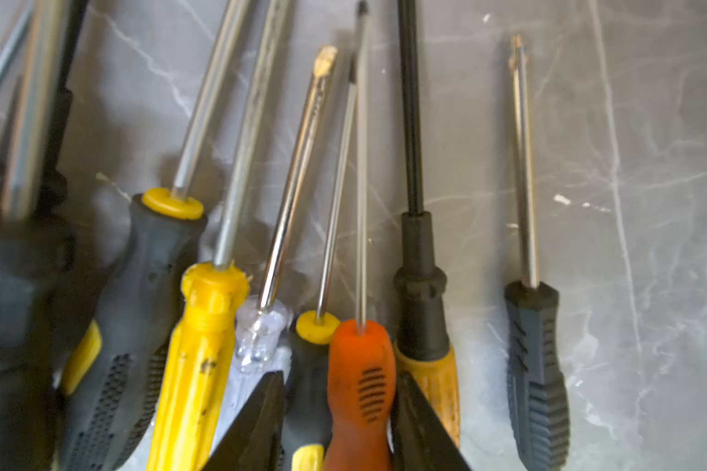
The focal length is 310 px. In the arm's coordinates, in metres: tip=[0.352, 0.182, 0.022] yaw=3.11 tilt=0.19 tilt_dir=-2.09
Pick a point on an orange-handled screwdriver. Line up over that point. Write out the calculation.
Orange-handled screwdriver: at (363, 389)
Spot straight below the gripper: (329, 388)
Error right in the picture ≈ 0.008 m
Error up in the picture ≈ 0.011 m
Picture right, in the arm's axes = (cos(yaw), sin(yaw)) = (cos(3.11), sin(3.11)) = (-1.000, 0.032)
Picture up, in the arm's axes = (-sin(yaw), cos(yaw)) = (-0.032, -1.000)
Move = error right * picture right + error up * picture up = 0.008 * (-1.000, 0.032) + 0.011 * (-0.032, -1.000) = (-0.008, -0.011) m
Target = tip + move = (0.352, 0.182) + (-0.008, -0.011) = (0.344, 0.171) m
Length of the move = sqrt((-0.008)^2 + (-0.011)^2) = 0.014 m
Lined up already (within 0.02 m)? 0.014 < 0.02, so yes
